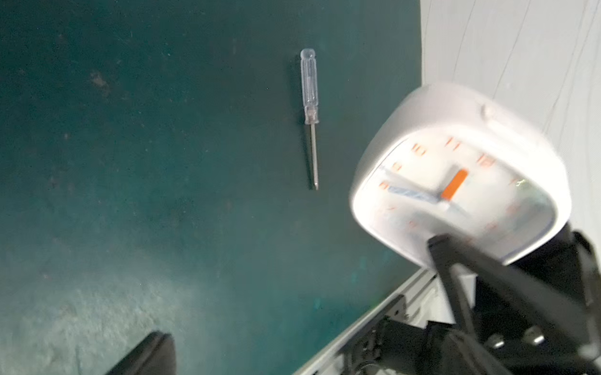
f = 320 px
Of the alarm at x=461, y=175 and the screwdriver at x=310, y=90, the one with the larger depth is the screwdriver.
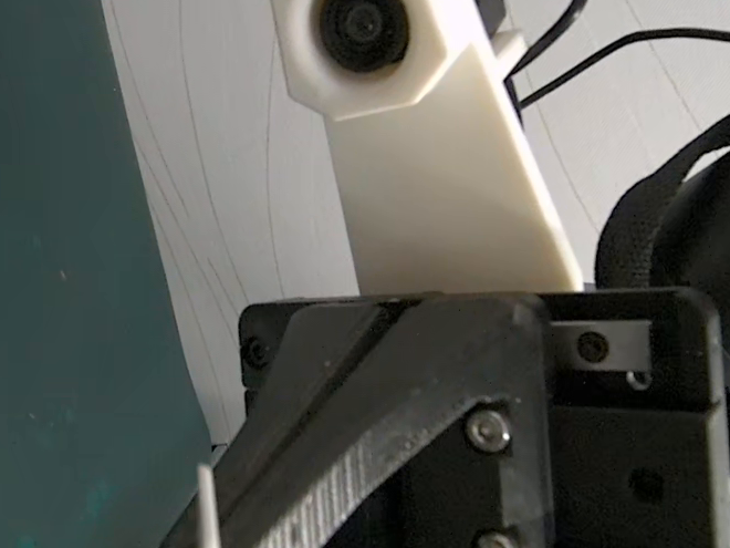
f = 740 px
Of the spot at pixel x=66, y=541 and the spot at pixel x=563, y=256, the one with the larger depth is the spot at pixel x=66, y=541.
